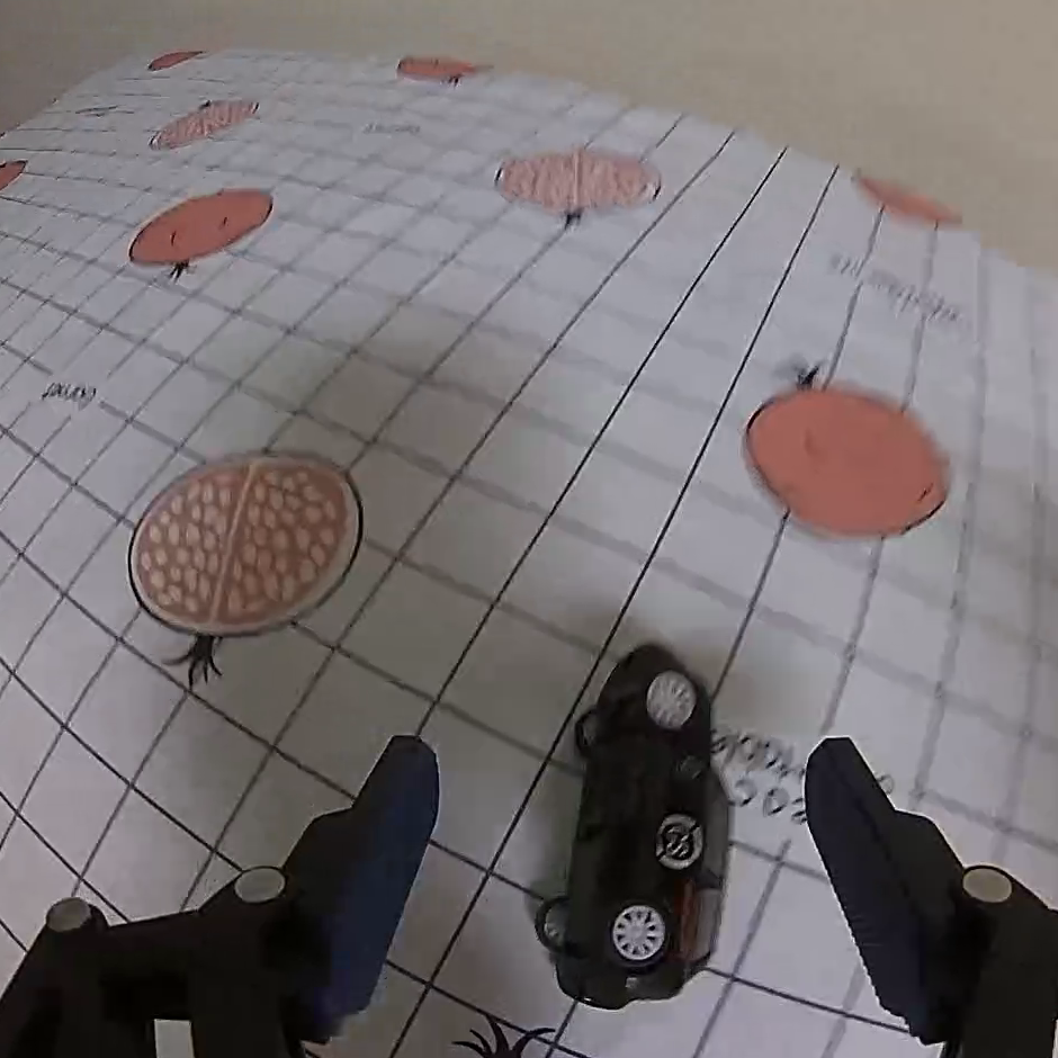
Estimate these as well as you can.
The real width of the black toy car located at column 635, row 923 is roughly 3 cm.
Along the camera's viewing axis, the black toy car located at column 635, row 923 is 11 cm out.
